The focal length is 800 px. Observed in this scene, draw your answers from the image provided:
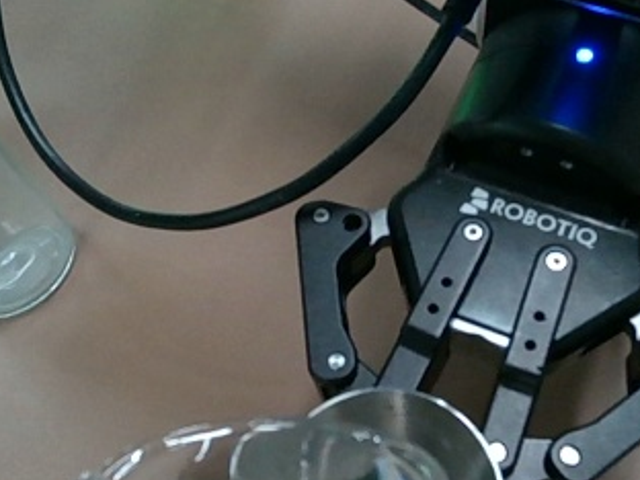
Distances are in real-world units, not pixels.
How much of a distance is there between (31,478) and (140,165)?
0.634 ft

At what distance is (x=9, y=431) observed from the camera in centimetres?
38.8

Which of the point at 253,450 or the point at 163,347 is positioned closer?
the point at 253,450

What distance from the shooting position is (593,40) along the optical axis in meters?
0.23

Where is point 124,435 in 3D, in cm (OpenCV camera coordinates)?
(-9.1, 9.1, 37.0)

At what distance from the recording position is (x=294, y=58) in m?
0.50

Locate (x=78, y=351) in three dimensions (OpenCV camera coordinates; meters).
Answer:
(-0.122, 0.057, 0.407)

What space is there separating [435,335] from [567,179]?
0.06 m

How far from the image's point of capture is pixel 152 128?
1.636 ft

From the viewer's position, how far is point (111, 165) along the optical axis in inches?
19.18

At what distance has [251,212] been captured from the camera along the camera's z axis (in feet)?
0.92

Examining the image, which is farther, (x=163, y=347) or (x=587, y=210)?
(x=163, y=347)

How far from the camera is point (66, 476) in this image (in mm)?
364

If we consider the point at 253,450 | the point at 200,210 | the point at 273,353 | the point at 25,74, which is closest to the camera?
the point at 253,450

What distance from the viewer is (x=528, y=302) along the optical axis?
0.712ft

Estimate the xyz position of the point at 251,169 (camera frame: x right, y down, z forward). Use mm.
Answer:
(-39, -40, 454)

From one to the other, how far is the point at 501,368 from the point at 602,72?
0.09m

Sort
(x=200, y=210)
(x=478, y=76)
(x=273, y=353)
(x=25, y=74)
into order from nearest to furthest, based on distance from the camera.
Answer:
(x=478, y=76), (x=273, y=353), (x=200, y=210), (x=25, y=74)

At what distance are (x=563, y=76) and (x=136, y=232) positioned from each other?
0.28 metres

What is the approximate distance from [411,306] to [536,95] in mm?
69

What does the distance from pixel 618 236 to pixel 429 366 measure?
0.220ft

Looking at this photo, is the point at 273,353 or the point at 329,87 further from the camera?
the point at 329,87

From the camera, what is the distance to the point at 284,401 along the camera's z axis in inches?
14.11
